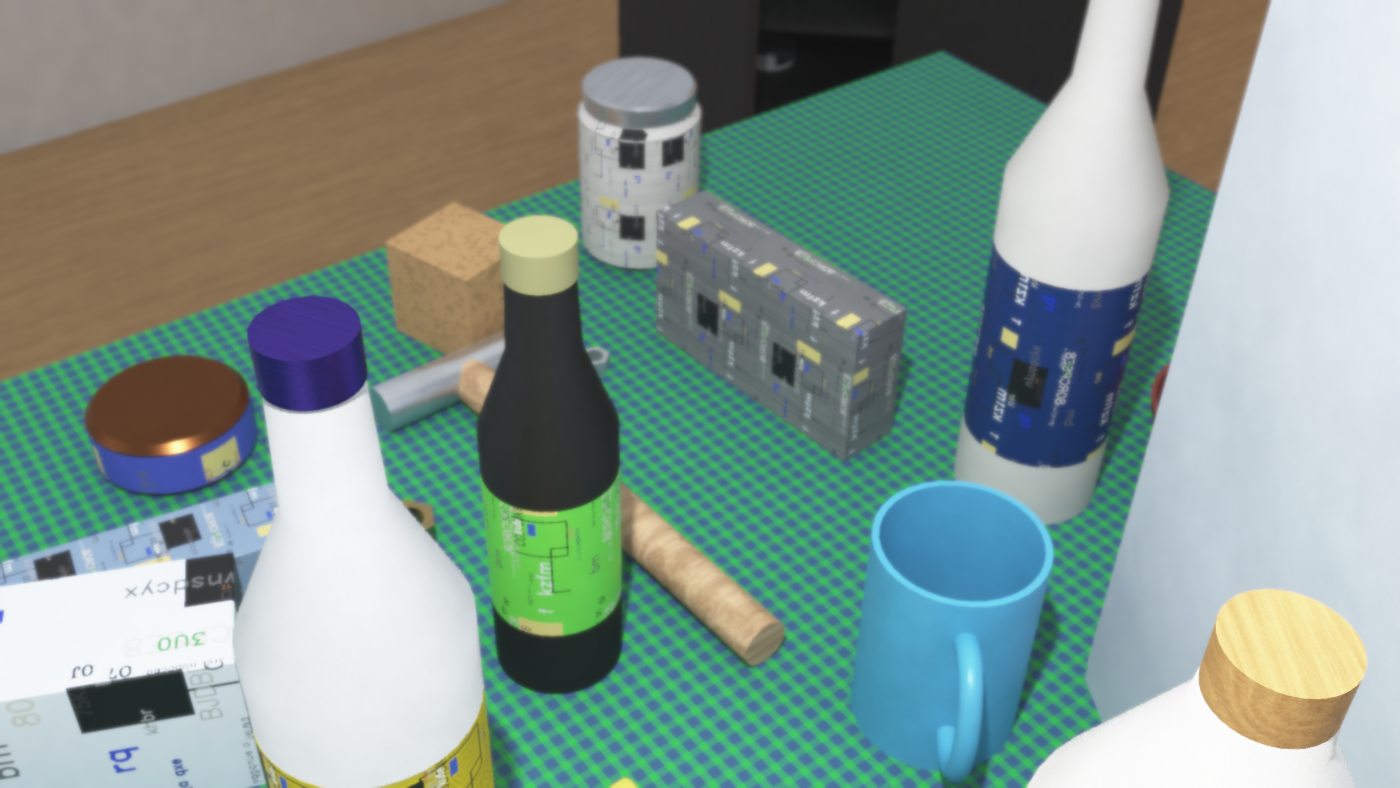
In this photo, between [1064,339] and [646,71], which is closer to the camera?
[1064,339]

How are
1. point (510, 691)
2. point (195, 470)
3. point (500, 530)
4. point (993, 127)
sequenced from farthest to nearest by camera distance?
point (993, 127) > point (195, 470) > point (510, 691) > point (500, 530)

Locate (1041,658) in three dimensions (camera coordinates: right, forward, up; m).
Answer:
(0.164, 0.713, -0.127)

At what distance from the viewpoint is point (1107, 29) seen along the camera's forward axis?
2.097 ft

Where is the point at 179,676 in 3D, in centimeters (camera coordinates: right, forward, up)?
(-20.7, 59.4, -11.3)

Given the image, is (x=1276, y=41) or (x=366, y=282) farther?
(x=366, y=282)

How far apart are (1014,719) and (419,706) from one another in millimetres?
321

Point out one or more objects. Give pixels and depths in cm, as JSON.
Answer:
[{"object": "box", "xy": [448, 279], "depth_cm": 84.9}]

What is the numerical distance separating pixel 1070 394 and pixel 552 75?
259.8 centimetres

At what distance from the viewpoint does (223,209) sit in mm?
2737

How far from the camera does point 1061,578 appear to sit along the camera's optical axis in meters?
0.76

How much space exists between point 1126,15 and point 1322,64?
179 mm

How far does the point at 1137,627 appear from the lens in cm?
63.6

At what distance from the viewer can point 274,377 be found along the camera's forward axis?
39.5cm

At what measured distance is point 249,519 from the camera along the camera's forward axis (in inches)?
28.29

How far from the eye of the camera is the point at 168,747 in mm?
617

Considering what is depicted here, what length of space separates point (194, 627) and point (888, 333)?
37.6 centimetres

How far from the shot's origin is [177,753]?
620mm
